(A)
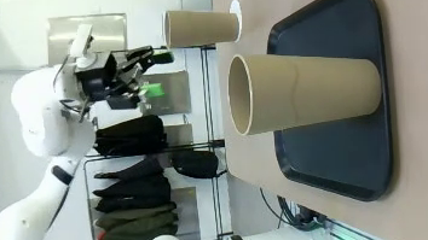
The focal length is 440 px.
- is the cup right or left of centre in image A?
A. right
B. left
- A
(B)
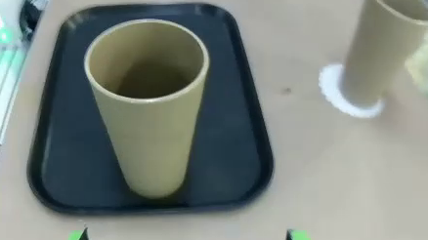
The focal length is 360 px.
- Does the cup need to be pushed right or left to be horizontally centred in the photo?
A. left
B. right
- B
